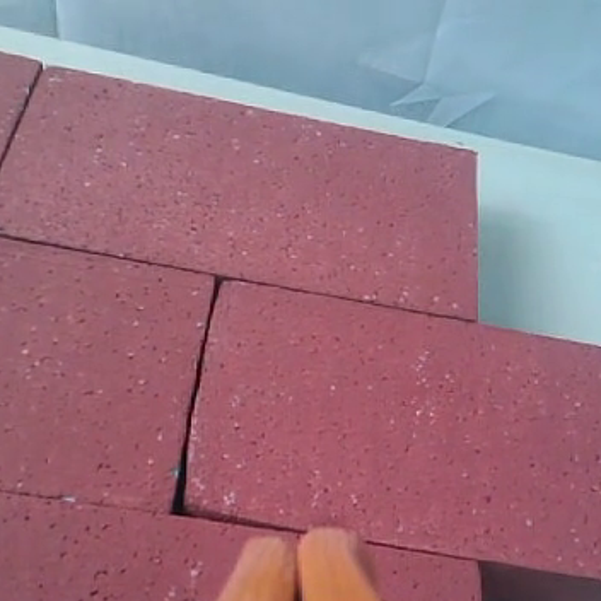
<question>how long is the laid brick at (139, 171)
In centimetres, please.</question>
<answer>Roughly 23.3 centimetres</answer>
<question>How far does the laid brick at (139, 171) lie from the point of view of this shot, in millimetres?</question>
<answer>Roughly 414 millimetres</answer>
